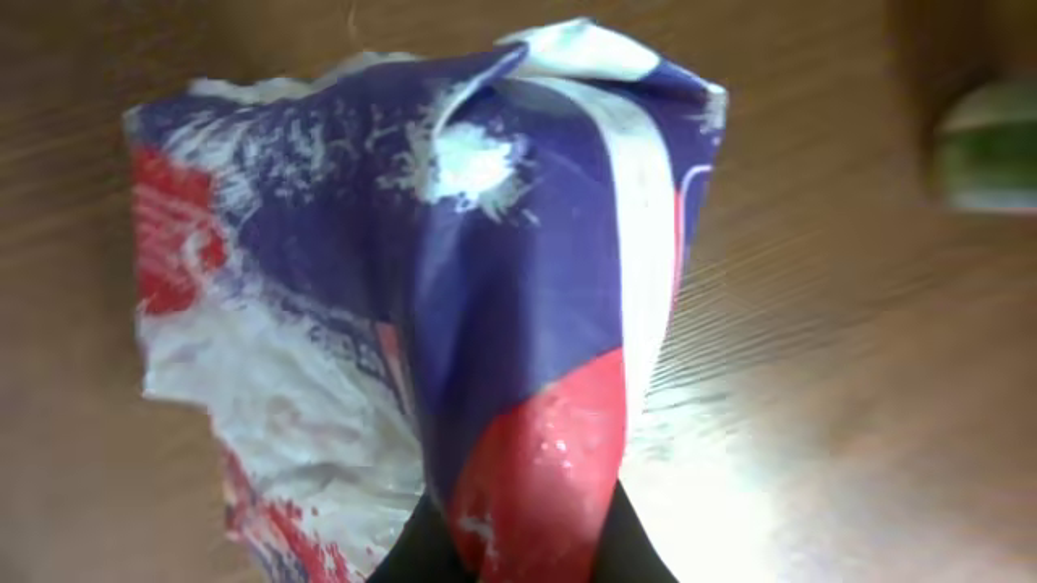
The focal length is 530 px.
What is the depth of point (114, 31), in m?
0.17
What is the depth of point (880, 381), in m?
0.30
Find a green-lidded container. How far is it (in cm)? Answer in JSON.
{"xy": [989, 130], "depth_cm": 25.8}
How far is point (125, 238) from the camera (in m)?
0.18
